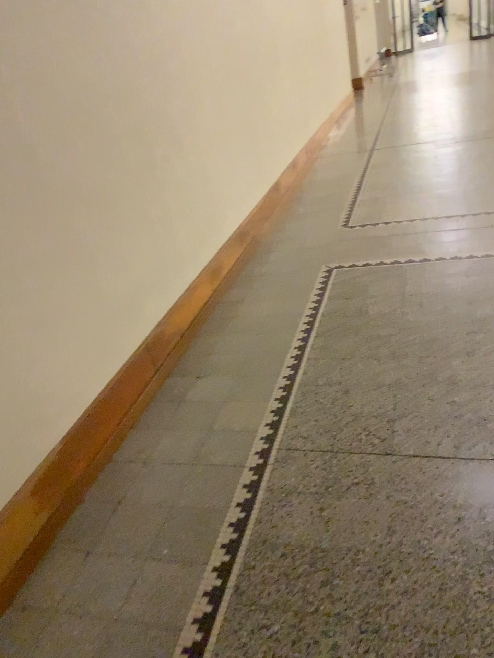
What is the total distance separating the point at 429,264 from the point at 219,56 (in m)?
1.88

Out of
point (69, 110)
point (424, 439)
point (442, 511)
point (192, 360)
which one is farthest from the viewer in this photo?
point (192, 360)

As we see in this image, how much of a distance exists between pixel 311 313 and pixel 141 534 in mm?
1496

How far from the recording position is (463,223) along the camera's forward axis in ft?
11.8

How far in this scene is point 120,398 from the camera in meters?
2.25

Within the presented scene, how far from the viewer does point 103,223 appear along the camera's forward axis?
7.25ft

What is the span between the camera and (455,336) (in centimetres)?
241

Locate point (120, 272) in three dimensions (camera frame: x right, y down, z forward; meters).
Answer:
(-0.53, -0.21, 2.33)

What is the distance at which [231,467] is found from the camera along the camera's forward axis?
193cm

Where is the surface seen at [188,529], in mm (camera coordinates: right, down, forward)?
(-183, 657, 1721)

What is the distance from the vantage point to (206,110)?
3.26m

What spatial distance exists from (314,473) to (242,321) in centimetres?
123

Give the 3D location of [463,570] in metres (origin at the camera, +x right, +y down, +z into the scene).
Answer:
(0.57, 0.65, 1.41)

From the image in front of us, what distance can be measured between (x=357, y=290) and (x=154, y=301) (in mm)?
1131

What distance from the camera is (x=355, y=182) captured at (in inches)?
190

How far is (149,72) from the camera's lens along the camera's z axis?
259cm

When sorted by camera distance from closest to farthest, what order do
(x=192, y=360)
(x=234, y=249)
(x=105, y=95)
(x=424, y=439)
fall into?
(x=424, y=439)
(x=105, y=95)
(x=192, y=360)
(x=234, y=249)

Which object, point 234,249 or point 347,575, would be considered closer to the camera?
point 347,575

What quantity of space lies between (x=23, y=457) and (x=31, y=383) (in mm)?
237

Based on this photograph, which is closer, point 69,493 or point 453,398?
point 69,493

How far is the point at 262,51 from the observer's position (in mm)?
4465

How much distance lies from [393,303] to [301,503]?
1.39 metres

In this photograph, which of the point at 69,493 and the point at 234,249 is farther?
the point at 234,249
